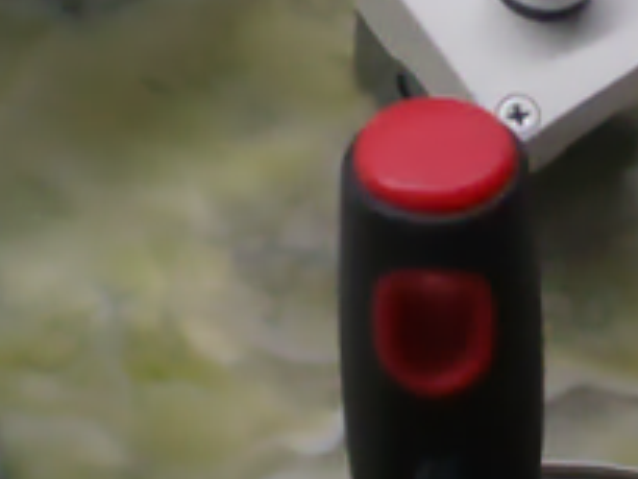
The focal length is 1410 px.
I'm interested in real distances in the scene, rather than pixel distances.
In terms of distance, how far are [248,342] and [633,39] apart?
5.84 inches

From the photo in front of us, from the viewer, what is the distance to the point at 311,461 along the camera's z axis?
424 mm

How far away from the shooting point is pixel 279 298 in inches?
17.25

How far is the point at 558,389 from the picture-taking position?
0.432 m

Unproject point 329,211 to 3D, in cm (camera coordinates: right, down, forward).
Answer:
(0.4, -0.9, 44.6)

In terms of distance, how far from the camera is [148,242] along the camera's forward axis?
44.3 cm

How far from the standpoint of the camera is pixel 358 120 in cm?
45.6

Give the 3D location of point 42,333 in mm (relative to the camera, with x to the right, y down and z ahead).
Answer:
(-82, 28, 434)

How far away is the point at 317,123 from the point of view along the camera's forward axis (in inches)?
17.91

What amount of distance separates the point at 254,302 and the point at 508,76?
114 millimetres

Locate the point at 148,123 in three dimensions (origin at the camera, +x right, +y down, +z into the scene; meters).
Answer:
(-0.053, -0.036, 0.454)

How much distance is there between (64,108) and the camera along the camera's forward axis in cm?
45.4

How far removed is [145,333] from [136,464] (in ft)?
0.130

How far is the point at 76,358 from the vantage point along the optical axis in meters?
0.432

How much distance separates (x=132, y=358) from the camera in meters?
0.432
